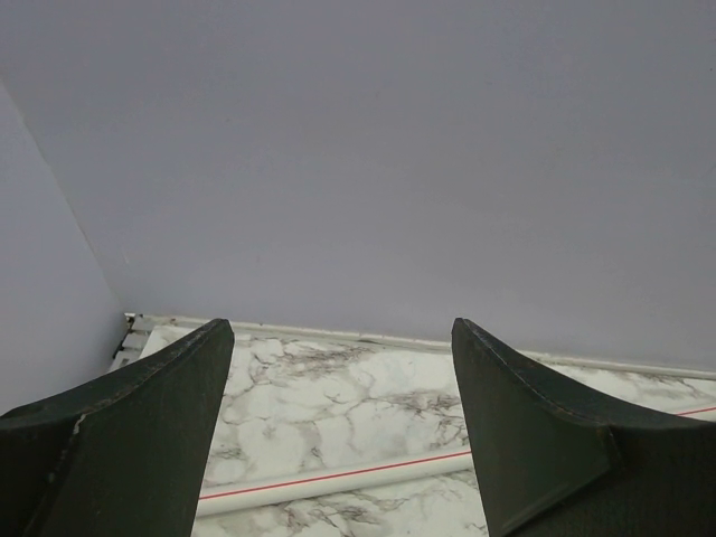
Question: please estimate depth for point (524, 224)
Answer: The depth is 18.3 in.

Question: please estimate depth for point (198, 346)
Answer: The depth is 4.6 in.

Question: please estimate depth for point (422, 72)
Answer: The depth is 14.1 in.

Question: please estimate depth for point (583, 254)
Answer: The depth is 19.2 in.

Question: please estimate depth for point (468, 101)
Answer: The depth is 14.7 in.

Question: please estimate depth for point (437, 402)
Answer: The depth is 22.2 in.

